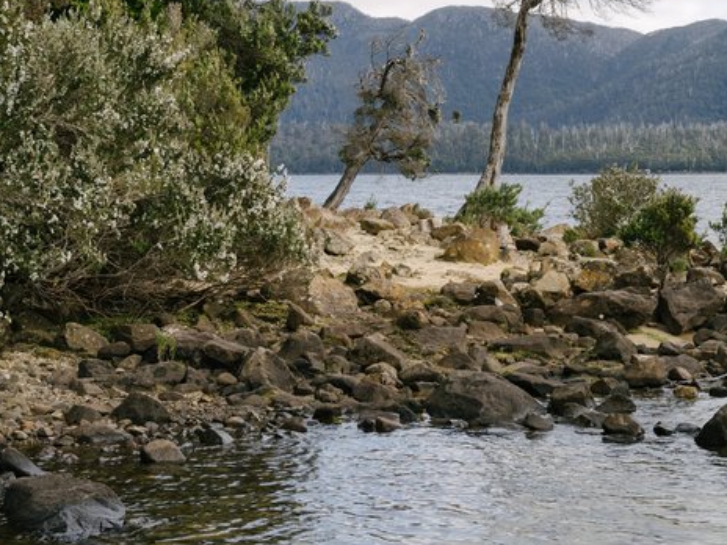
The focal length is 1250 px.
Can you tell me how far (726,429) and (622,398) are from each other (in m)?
2.77

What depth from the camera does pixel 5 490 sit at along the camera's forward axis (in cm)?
1320

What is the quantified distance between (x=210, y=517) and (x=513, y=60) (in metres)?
35.0

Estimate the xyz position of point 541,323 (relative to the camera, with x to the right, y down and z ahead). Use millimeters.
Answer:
(3583, 1032, 25128)

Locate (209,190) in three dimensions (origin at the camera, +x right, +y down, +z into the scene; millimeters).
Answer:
(-2605, -1418, 21730)

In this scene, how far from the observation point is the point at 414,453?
1574 cm

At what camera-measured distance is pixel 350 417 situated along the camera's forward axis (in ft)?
57.8

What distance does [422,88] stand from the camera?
47.2 metres

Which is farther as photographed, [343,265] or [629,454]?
[343,265]

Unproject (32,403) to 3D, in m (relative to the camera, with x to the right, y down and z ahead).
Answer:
(-4.14, 1.62, 16.57)

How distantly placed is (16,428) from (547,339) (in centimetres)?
1006

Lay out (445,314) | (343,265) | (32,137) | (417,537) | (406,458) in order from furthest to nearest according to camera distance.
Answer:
(343,265) → (445,314) → (32,137) → (406,458) → (417,537)

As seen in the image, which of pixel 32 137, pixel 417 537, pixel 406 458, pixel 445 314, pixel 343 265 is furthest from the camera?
pixel 343 265

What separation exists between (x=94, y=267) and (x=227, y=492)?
289 inches

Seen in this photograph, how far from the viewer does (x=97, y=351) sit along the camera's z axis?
1926 centimetres

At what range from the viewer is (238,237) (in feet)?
72.3

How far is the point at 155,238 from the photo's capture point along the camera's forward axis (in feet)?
67.7

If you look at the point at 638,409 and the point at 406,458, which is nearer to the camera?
the point at 406,458

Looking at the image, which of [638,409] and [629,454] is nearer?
[629,454]

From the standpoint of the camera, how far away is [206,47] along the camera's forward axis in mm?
37060

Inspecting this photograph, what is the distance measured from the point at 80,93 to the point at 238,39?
2910cm

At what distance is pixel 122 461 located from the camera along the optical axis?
1501cm

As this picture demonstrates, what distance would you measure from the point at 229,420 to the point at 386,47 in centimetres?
3198
